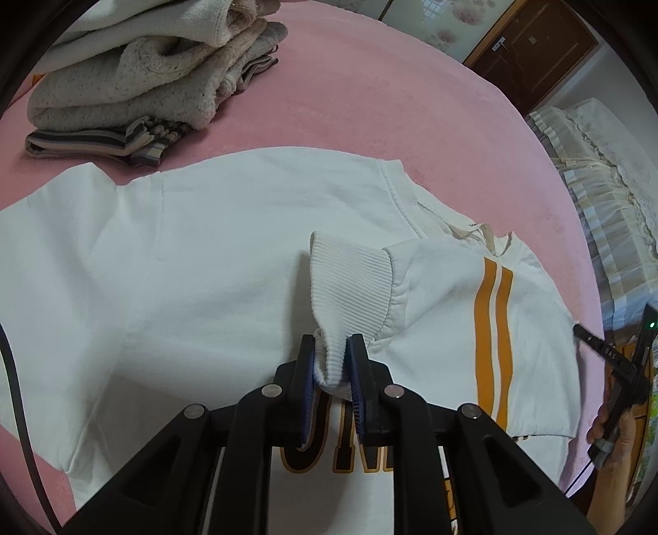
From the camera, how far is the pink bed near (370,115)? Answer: 221 millimeters
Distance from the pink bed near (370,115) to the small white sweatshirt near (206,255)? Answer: 215 millimeters
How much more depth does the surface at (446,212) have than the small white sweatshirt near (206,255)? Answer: 70 millimeters
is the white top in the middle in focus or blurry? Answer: mostly sharp and in focus
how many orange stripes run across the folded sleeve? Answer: there are two orange stripes on the sleeve.
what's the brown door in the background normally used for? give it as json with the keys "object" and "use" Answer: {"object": "door", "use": "entering or closing off a room"}
